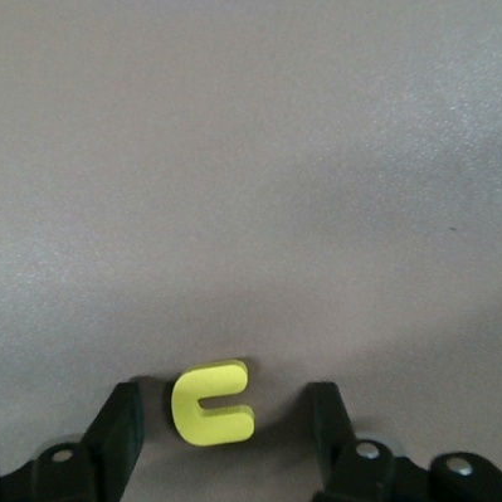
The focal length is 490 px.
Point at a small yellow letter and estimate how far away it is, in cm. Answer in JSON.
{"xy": [200, 425], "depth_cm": 15.0}
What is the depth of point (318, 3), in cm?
15.9
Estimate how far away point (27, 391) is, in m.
0.16
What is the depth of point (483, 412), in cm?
15.4
